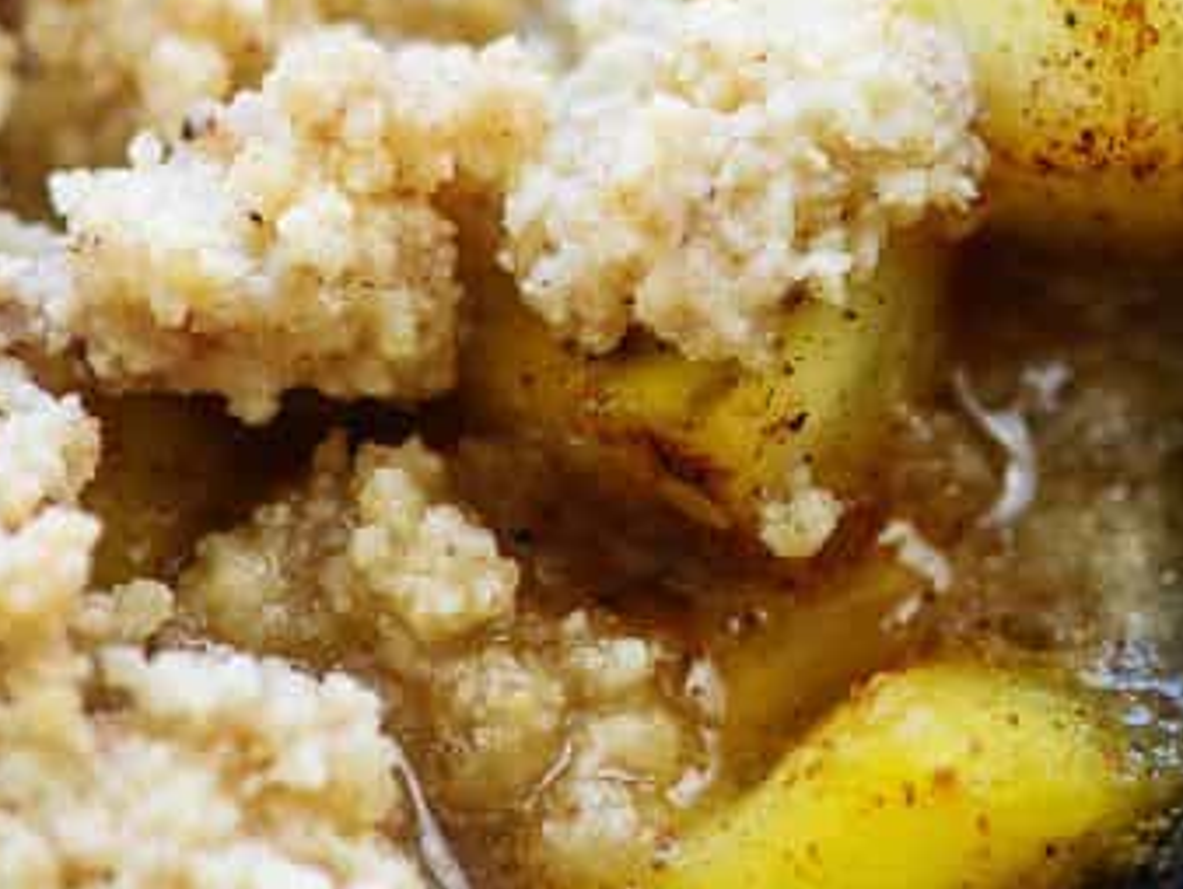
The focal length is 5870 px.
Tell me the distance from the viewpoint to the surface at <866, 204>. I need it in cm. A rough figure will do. 23 centimetres.
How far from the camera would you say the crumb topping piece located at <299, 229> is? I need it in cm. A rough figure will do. 22 centimetres.
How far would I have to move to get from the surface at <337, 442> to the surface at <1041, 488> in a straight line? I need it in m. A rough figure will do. 0.03 metres.
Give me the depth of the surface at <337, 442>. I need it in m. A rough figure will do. 0.23 metres.
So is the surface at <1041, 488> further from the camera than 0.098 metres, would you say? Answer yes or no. Yes.
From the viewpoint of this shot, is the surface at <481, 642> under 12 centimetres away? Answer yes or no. No.
